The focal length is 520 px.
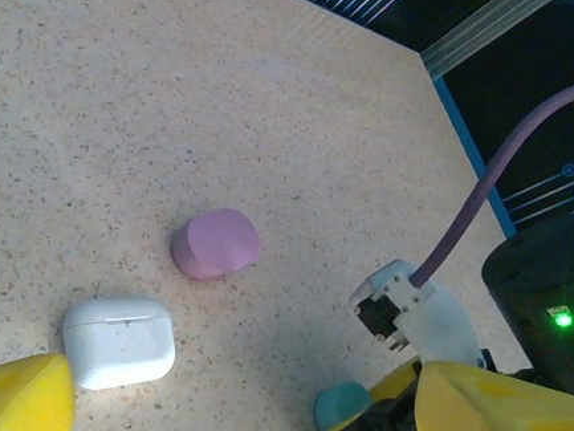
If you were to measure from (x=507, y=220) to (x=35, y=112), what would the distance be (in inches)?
26.34

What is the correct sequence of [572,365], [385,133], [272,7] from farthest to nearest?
[385,133] > [272,7] > [572,365]

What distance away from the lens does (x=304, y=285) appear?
0.401 metres

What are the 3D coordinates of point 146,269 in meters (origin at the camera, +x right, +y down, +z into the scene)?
(-0.086, 0.033, 0.309)

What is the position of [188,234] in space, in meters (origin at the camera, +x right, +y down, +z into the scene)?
(-0.060, 0.011, 0.313)

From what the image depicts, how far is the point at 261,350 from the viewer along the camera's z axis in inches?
13.56

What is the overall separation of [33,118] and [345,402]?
0.273 m

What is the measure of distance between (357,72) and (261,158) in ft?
0.854

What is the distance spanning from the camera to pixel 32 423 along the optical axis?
74 mm

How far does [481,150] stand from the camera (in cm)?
81.8

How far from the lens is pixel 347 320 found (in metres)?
0.418

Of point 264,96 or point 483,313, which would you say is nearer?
point 264,96

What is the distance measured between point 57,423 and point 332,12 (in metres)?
0.662

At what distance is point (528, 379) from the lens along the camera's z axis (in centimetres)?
25.7

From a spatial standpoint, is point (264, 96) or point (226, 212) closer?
point (226, 212)

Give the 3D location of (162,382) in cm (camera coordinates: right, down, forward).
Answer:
(-7.0, 9.3, 28.6)

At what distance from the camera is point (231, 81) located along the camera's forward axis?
45.3 centimetres

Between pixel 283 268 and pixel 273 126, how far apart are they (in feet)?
0.460

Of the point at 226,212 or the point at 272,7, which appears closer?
the point at 226,212

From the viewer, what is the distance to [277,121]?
18.66 inches

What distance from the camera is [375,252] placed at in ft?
1.598

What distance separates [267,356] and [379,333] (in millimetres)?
87

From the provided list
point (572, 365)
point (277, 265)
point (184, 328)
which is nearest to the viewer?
point (572, 365)
